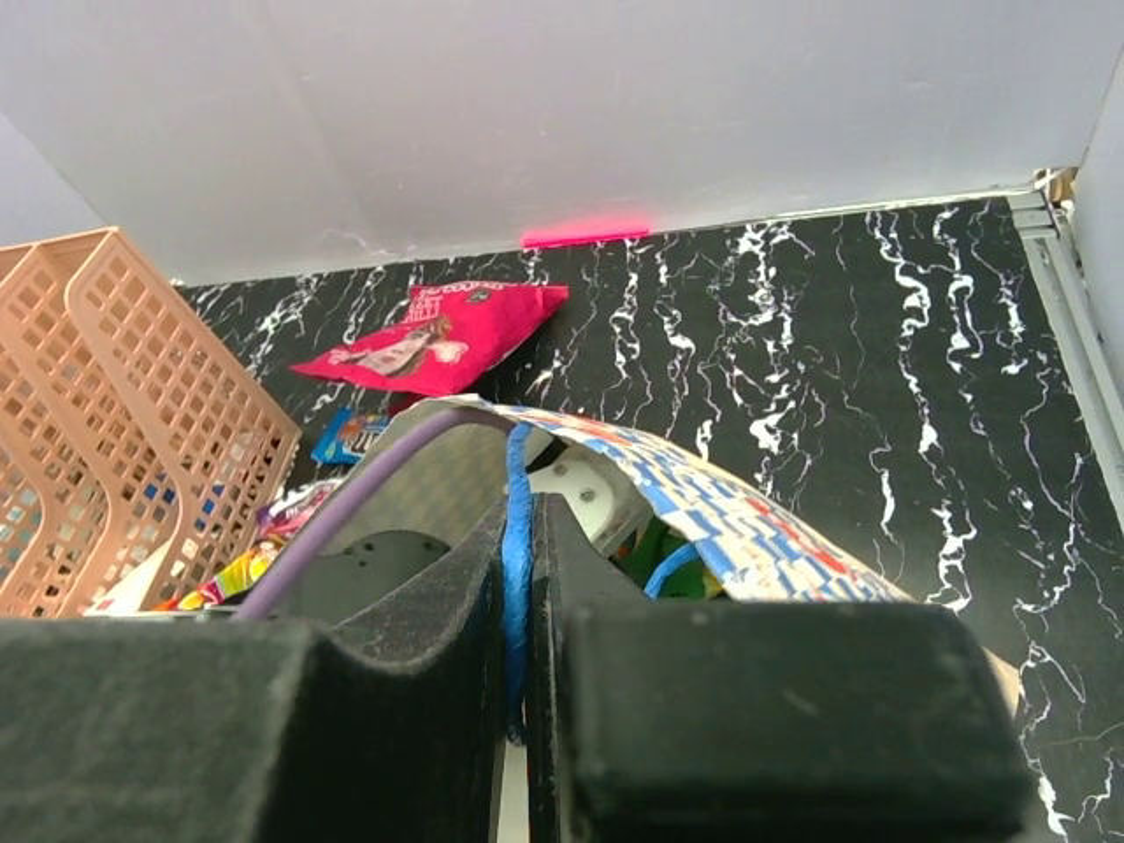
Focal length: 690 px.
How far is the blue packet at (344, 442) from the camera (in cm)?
69.0
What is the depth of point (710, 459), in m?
0.588
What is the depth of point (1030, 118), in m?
0.655
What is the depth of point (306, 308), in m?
0.892
